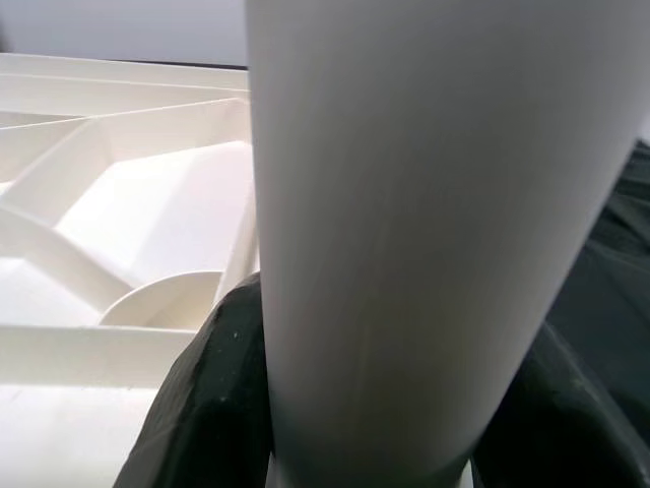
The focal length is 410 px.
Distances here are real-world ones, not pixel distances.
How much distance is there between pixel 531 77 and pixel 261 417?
0.179 feet

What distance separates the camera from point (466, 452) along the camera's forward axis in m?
0.06

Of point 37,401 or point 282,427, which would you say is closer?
point 282,427

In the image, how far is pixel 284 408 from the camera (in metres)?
0.06

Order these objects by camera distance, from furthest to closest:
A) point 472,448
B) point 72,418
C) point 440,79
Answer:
point 72,418 → point 472,448 → point 440,79

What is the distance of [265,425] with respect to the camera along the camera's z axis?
0.06 metres

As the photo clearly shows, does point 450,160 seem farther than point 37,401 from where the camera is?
No

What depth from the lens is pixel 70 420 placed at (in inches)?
5.22

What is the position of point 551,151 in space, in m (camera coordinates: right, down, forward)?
(0.025, -0.009, 0.045)

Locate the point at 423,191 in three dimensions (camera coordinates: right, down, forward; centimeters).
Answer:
(1.1, -0.5, 4.7)

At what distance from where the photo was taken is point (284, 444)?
64mm

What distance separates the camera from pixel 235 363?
0.190 ft

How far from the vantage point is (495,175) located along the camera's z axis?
0.150 ft

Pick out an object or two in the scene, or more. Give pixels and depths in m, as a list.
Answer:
- leg [406, 202]: 0.048 m

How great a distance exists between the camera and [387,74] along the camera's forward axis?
0.04 m
